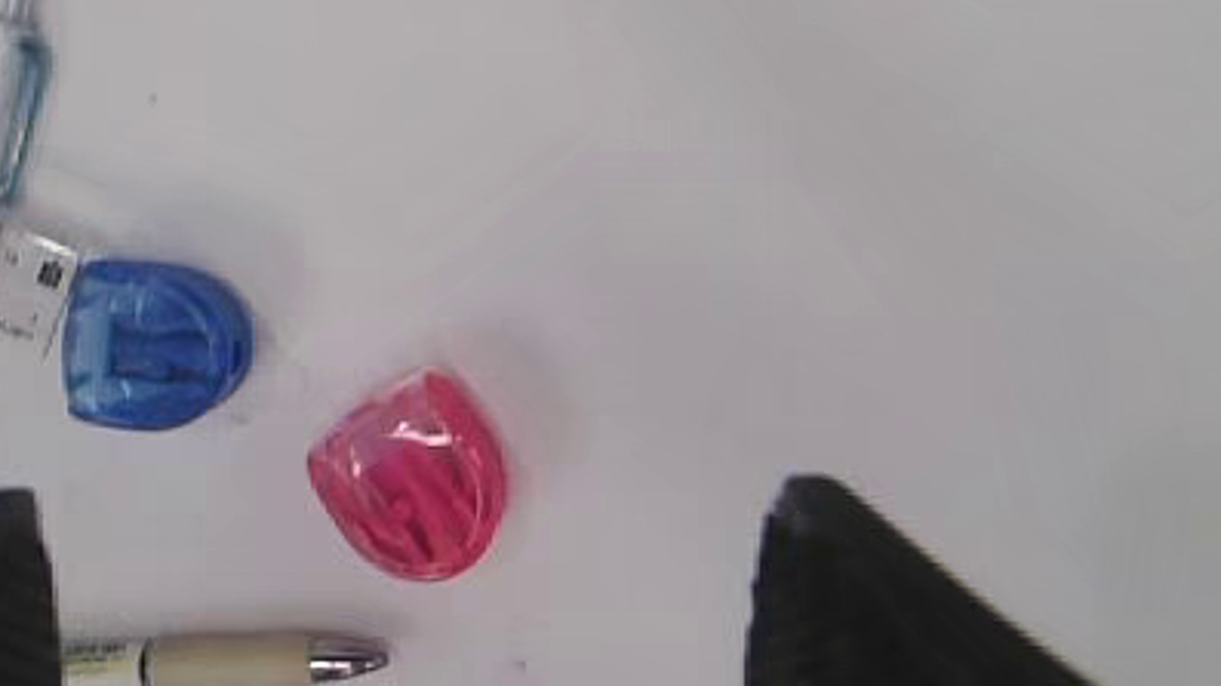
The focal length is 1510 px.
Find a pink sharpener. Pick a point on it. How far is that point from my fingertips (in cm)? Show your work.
Where the fingertips would meet: pixel (393, 526), depth ≈ 12.1 cm
Pink sharpener: pixel (407, 475), depth ≈ 32.2 cm
Ahead = object depth - fingertip depth = 32.2 - 12.1 = 20.1 cm
Right of the fingertips ≈ 0.1 cm
Down from the fingertips ≈ 3.1 cm
Total distance = √(ahead² + right² + down²) = √(20.1² + 0.1² + 3.1²) = 20.3 cm
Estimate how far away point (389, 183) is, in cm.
33.4
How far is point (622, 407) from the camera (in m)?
0.328
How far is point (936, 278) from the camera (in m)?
0.313
